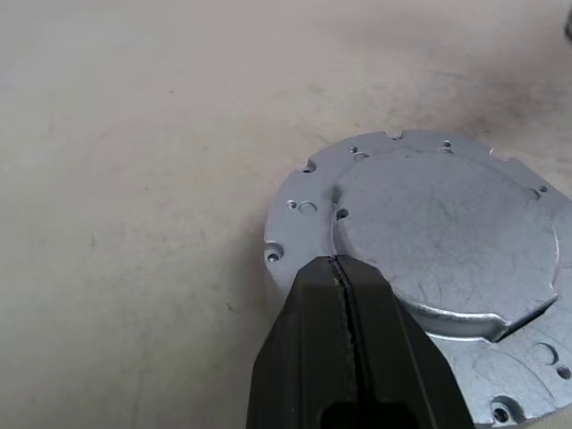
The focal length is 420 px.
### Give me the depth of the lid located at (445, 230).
11.1cm

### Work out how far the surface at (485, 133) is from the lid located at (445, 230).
10.7cm

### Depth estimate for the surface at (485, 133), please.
19.5cm

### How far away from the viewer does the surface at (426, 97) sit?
21.3cm

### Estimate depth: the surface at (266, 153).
17.6cm

